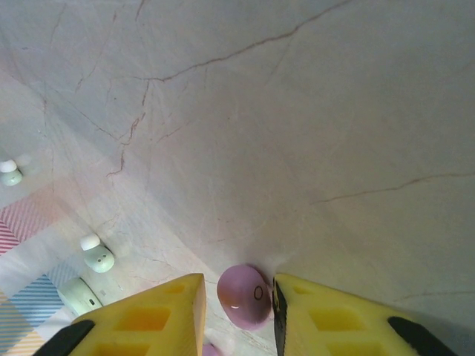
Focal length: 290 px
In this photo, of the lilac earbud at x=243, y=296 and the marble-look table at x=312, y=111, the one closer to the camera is the marble-look table.
